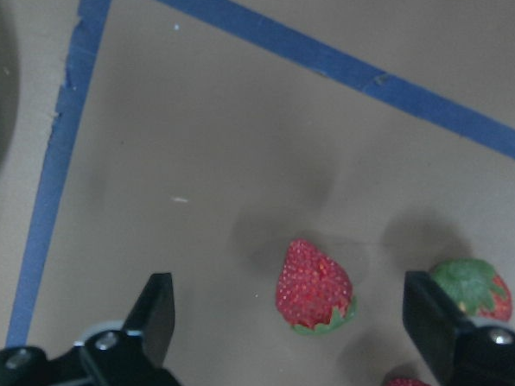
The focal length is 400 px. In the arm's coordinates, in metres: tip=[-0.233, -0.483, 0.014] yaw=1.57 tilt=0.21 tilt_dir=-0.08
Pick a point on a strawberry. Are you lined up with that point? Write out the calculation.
Strawberry: at (315, 300)
Spot straight below the gripper: (287, 284)
Offset right in the image ≈ 0.010 m
Offset up in the image ≈ -0.001 m
Image right, in the arm's axes = (cos(yaw), sin(yaw)) = (cos(1.57), sin(1.57)) = (0.001, 1.000)
Image up, in the arm's axes = (-sin(yaw), cos(yaw)) = (-1.000, 0.001)
Move = offset right × image right + offset up × image up = 0.010 × (0.001, 1.000) + (-0.001) × (-1.000, 0.001) = (0.001, 0.010) m
Goal = tip + move = (-0.233, -0.483) + (0.001, 0.010) = (-0.232, -0.473) m
Length of the move = √(0.001² + 0.010²) = 0.010 m
Lined up (within 0.02 m)? 0.010 < 0.02, so yes
